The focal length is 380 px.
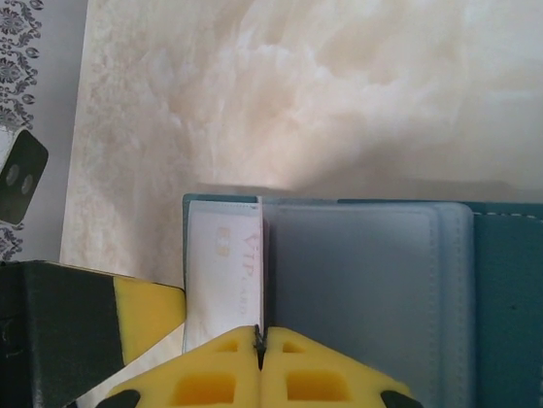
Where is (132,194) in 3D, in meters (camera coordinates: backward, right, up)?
(-0.277, -0.102, 0.007)

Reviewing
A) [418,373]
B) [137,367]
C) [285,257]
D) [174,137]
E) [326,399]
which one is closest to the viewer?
[326,399]

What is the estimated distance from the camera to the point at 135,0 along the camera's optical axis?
292 millimetres

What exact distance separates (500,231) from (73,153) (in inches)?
18.23

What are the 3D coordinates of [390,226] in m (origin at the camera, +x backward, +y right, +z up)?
(-0.100, 0.031, -0.006)

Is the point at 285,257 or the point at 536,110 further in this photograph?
the point at 285,257

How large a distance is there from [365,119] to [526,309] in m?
0.065

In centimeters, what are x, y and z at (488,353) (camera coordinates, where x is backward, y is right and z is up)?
(-8.5, 4.8, -3.3)

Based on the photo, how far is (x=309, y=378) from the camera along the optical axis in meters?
0.070

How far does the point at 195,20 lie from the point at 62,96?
1.309 ft

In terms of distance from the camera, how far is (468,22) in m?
0.094

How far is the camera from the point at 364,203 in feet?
0.358

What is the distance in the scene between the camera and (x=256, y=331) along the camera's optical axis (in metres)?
0.087

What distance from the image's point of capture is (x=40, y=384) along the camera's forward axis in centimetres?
13.8

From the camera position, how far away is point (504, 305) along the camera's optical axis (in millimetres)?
83

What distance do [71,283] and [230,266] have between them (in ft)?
0.209

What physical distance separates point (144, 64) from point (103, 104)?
0.103 m

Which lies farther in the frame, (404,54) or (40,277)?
(40,277)

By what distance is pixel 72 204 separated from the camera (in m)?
0.437

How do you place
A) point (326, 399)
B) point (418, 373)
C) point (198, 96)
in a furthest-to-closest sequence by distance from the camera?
point (198, 96)
point (418, 373)
point (326, 399)

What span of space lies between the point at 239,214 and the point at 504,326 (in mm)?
93

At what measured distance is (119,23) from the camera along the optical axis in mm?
322
